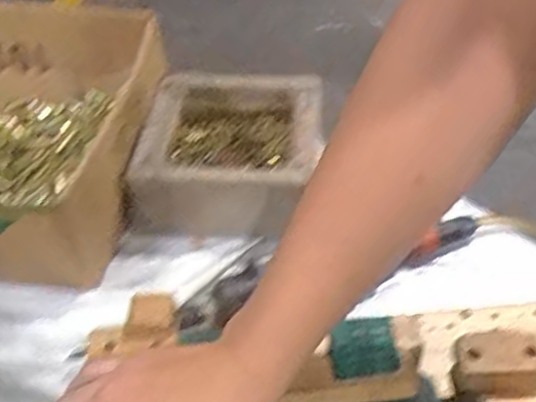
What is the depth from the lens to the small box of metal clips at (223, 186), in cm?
65.6
